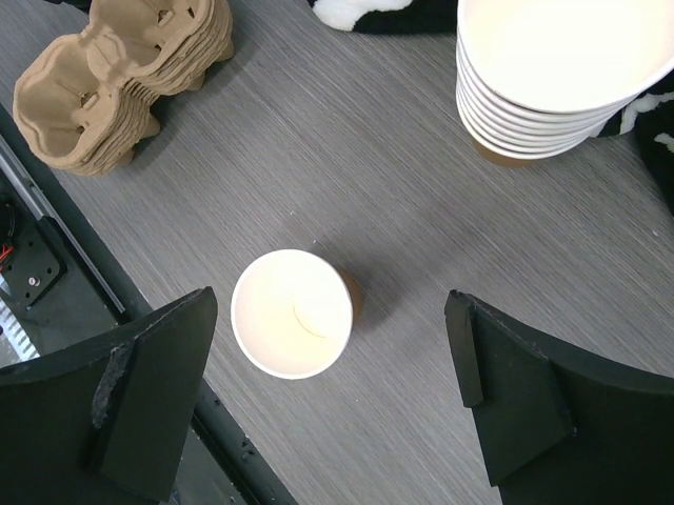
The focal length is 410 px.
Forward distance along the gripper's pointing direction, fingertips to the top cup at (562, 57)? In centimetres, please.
Around 7.8 cm.
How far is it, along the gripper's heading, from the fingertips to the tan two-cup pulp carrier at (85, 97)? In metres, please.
Around 0.284 m.
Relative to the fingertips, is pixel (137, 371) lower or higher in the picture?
Lower.
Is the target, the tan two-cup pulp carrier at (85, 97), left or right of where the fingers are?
Left.
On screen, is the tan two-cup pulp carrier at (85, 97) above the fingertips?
Yes.
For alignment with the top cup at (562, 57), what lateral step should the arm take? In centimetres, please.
9.0 cm right.
